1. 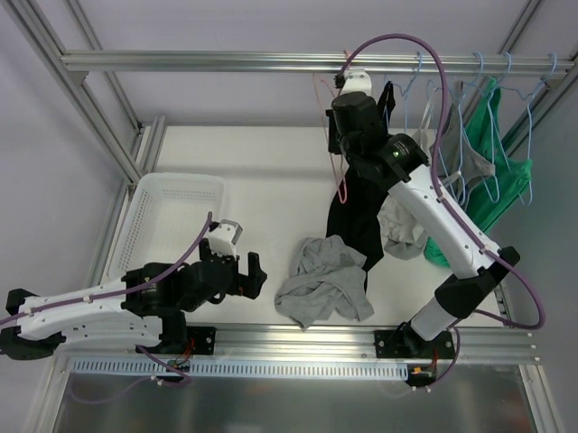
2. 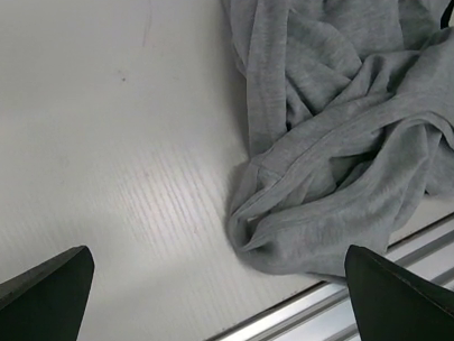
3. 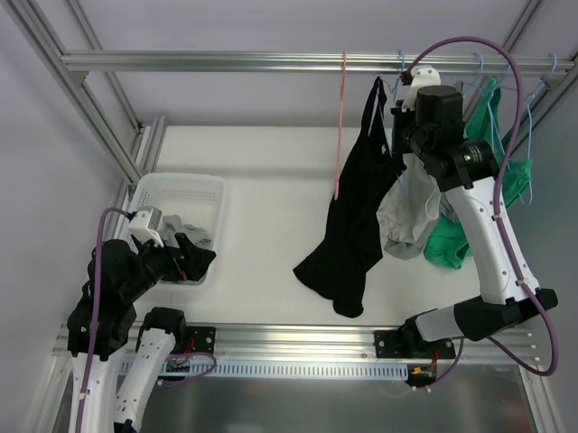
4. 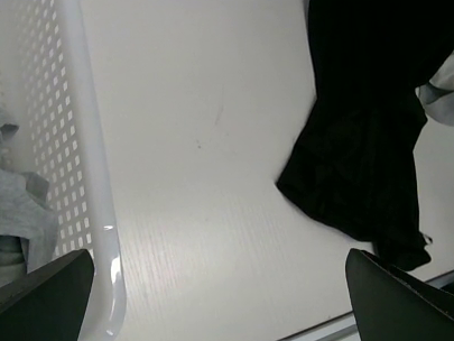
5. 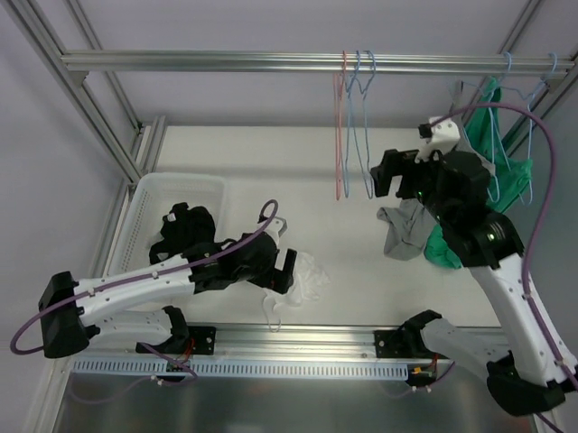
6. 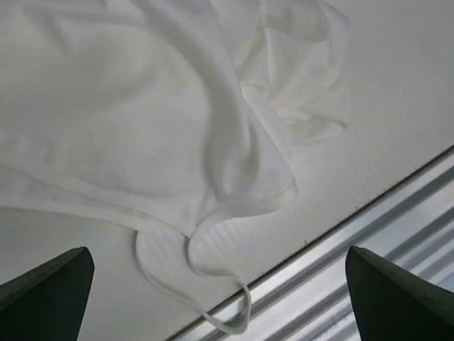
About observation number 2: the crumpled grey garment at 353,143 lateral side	right
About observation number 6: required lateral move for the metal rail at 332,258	right
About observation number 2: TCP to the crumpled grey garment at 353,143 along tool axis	0.149m
